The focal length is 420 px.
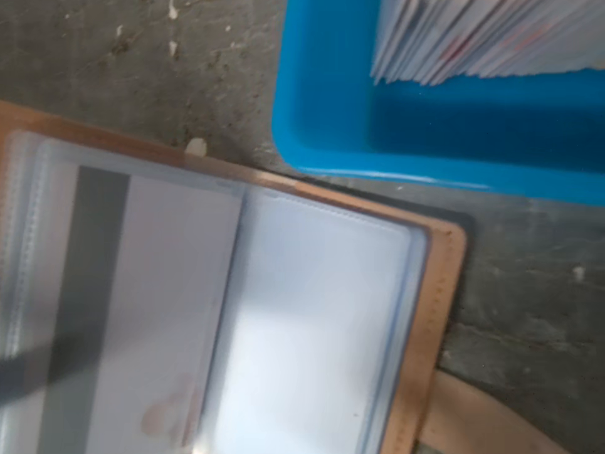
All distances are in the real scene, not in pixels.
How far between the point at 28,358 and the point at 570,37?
5.66 inches

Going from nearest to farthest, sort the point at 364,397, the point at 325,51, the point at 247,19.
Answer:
1. the point at 325,51
2. the point at 364,397
3. the point at 247,19

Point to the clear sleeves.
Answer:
(316, 327)

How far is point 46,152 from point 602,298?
0.14 m

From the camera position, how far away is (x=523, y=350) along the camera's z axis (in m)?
0.11

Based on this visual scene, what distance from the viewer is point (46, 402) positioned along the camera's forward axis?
0.381 ft

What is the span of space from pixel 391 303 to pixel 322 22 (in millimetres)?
75

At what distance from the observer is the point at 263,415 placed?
0.14 meters

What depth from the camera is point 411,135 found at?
12.7 cm

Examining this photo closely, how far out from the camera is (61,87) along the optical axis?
8.05 inches

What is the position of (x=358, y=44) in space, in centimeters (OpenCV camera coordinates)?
(1.6, -4.7, 11.7)

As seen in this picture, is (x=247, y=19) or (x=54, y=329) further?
(x=247, y=19)

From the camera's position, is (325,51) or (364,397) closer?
(325,51)

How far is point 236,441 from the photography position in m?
0.15

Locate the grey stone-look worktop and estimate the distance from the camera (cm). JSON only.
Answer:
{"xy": [89, 0], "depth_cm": 19.7}

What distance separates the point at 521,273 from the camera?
0.11 m

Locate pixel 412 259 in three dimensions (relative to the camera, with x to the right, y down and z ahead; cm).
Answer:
(3.4, 0.9, 12.4)

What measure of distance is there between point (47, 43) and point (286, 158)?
167 mm

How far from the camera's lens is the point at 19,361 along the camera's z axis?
11.1cm

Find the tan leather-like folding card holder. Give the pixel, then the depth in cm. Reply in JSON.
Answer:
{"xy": [437, 315], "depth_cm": 12.2}
